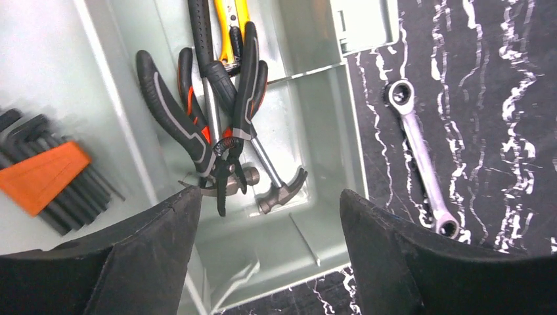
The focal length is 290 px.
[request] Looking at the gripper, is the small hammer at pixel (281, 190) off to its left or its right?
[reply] Right.
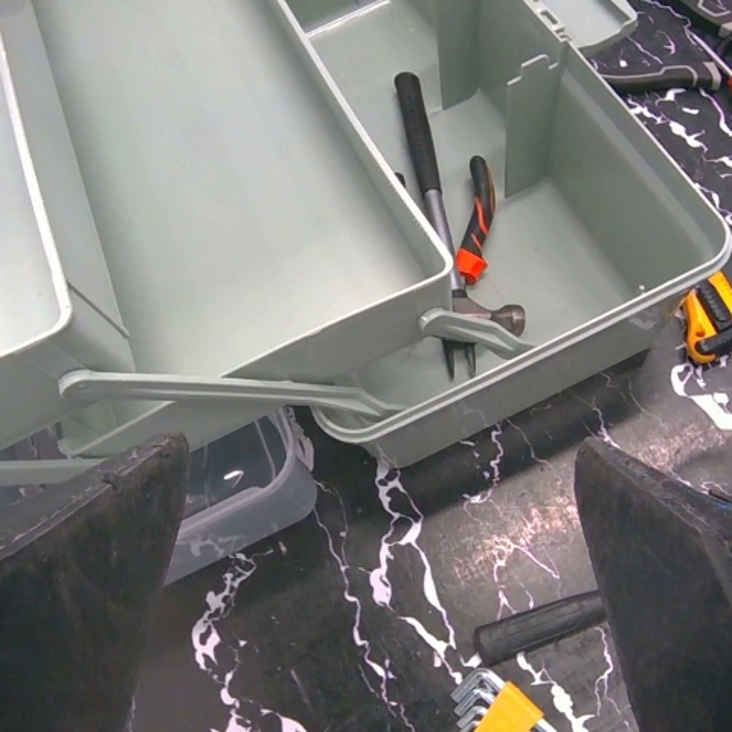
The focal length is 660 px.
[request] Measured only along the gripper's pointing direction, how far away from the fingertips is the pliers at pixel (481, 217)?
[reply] 27.8 centimetres.
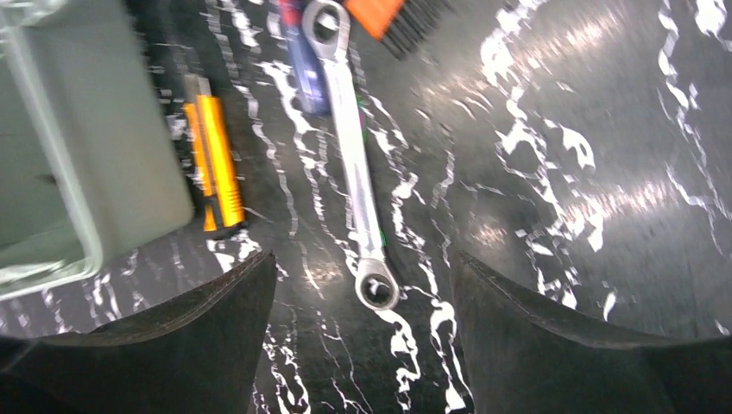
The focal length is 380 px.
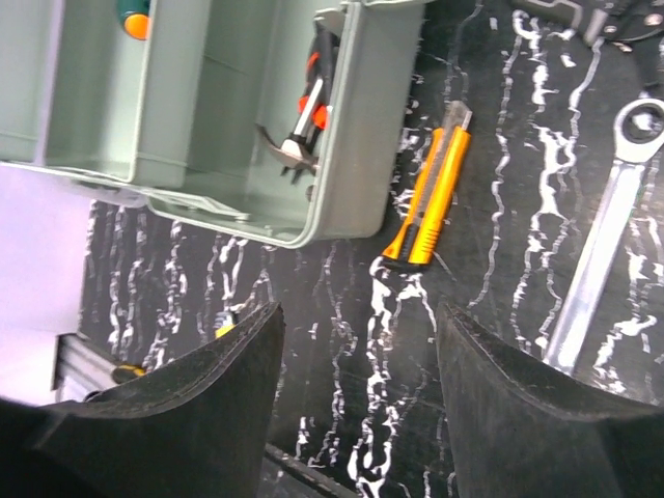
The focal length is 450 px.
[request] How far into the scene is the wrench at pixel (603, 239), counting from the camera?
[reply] 29.6 centimetres.
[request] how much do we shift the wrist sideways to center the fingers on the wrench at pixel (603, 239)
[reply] 16.8 centimetres right.
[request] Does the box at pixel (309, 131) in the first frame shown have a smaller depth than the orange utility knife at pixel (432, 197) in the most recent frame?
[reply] Yep.
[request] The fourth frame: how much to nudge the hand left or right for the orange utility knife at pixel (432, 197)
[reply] 6.4 centimetres right.
